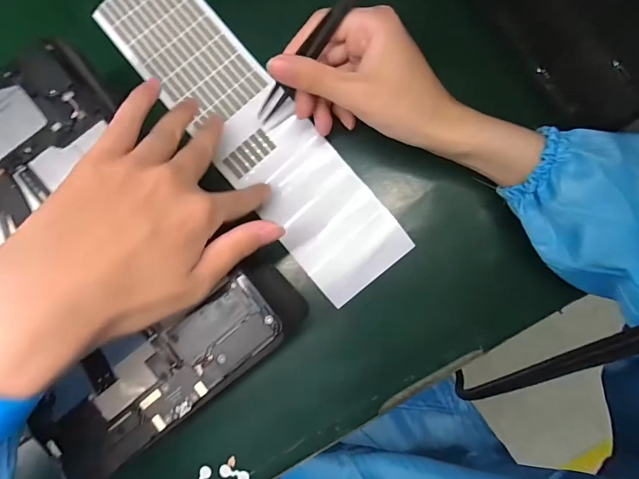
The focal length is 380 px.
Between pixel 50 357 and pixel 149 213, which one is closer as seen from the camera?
pixel 50 357

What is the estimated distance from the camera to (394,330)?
1.003 ft

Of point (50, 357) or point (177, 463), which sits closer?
point (50, 357)

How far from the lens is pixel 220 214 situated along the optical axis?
0.704ft

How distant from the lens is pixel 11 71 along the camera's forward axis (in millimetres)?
237

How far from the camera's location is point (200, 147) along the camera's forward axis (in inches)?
9.30

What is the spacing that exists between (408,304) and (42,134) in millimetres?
286

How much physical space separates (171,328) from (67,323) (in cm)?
7.6

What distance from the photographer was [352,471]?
27.4 cm

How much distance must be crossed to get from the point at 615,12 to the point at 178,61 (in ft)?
1.131

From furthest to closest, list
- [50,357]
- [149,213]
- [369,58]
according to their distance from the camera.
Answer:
[369,58], [149,213], [50,357]

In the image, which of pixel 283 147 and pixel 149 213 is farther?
pixel 283 147

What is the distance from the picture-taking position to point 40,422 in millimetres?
228

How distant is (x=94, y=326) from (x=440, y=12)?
379 millimetres

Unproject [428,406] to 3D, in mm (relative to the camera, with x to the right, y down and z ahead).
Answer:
(123, 188, 428)

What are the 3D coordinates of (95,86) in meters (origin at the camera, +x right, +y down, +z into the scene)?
(-0.145, -0.099, 0.242)

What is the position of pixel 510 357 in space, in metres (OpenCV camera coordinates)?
(0.243, 0.150, 0.485)

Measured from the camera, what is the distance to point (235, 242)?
21.1 cm

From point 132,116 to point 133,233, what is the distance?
0.261 ft

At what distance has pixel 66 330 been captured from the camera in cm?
15.6

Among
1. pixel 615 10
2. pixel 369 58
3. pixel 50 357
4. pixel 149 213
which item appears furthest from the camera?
pixel 615 10

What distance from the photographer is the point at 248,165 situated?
0.304m

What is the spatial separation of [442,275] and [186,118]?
22.7cm
